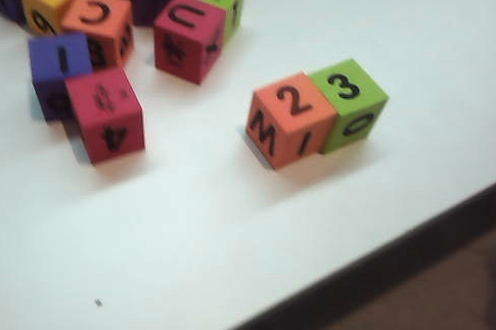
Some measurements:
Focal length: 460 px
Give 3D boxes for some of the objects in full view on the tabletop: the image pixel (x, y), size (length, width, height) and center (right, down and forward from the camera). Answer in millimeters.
pink block: [107, 110]; [55, 50, 51]; [-121, -39, 390] mm
orange block: [289, 120]; [54, 53, 51]; [32, -32, 413] mm
green block: [358, 101]; [56, 52, 51]; [77, -45, 431] mm

